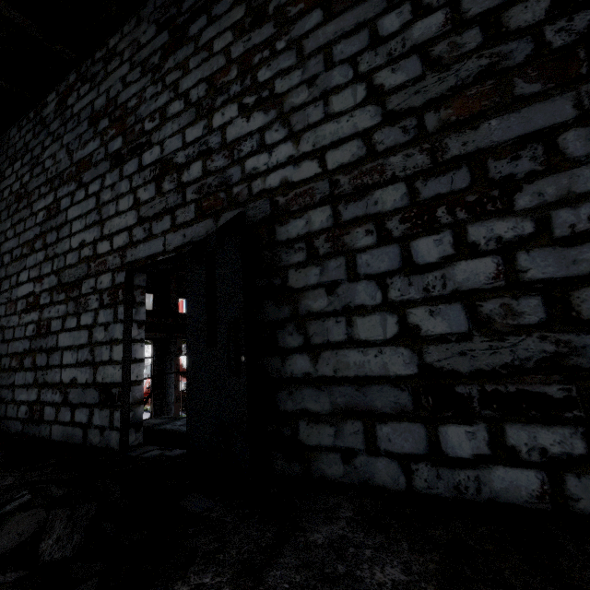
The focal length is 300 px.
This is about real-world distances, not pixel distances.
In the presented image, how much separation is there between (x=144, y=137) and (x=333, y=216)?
317 centimetres

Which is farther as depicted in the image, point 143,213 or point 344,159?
point 143,213

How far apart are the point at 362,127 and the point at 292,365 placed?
6.87 ft

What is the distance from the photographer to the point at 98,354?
12.7ft

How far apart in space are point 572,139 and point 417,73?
120 cm

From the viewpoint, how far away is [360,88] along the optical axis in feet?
8.33

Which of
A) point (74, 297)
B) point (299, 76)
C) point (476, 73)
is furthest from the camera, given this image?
point (74, 297)

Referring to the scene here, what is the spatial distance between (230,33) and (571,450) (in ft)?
16.0

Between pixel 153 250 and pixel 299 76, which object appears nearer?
pixel 299 76

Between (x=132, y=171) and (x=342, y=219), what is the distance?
3.25 m

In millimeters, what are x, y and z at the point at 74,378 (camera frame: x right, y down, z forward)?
(-3043, 1150, 4066)

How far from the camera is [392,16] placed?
8.16ft

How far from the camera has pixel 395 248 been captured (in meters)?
2.23

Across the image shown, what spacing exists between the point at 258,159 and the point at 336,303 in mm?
1710

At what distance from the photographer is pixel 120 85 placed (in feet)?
14.8

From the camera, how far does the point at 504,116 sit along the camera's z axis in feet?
6.54

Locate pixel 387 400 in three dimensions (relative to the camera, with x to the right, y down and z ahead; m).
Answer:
(0.66, 0.76, 2.12)

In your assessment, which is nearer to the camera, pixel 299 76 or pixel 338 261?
pixel 338 261

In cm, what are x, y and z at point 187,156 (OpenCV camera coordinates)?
(-128, -166, 352)

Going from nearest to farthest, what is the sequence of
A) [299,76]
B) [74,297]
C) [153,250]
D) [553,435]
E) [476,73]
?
1. [553,435]
2. [476,73]
3. [299,76]
4. [153,250]
5. [74,297]

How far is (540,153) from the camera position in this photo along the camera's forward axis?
6.15ft

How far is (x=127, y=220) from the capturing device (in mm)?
3941

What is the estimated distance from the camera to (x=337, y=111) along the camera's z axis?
262 centimetres
